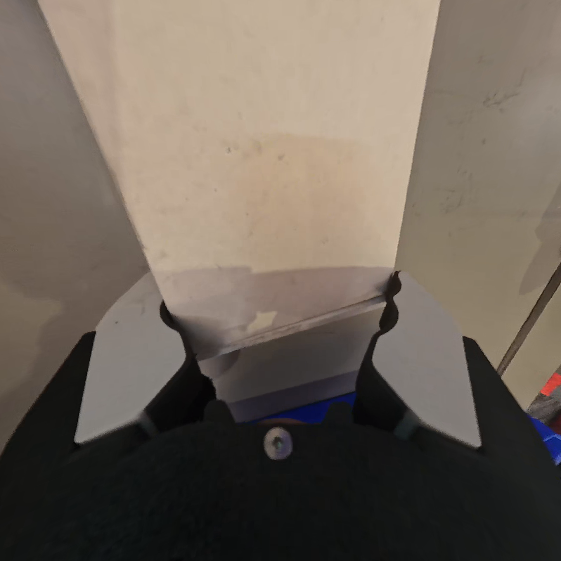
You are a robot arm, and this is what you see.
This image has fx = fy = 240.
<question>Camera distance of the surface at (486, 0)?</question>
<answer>121 millimetres.</answer>
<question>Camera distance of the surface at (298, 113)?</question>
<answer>72 millimetres.</answer>
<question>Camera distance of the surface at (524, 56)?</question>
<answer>141 millimetres.</answer>
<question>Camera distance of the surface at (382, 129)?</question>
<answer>83 millimetres.</answer>
